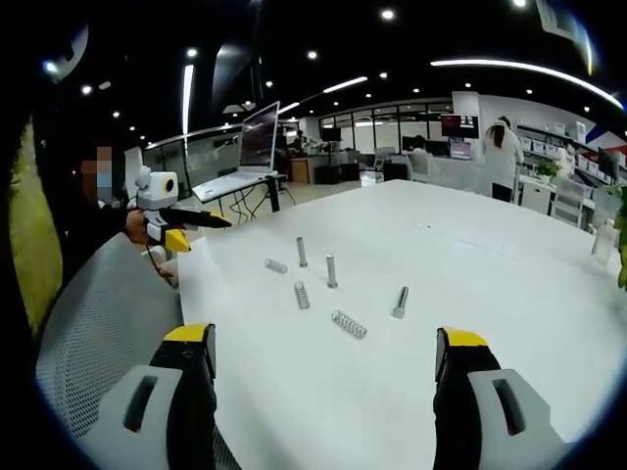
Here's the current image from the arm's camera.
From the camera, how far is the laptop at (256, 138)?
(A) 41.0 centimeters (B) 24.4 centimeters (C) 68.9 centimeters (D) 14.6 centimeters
C
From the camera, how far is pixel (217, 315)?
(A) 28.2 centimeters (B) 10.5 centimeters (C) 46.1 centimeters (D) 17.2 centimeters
A
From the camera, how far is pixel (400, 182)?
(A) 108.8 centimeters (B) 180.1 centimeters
A
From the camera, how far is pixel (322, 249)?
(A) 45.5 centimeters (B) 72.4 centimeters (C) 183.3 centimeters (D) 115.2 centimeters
A
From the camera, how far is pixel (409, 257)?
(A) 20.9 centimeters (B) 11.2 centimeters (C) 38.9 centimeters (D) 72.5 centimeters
C
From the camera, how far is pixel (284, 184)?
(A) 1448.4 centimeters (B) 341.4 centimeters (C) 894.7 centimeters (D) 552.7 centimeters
D
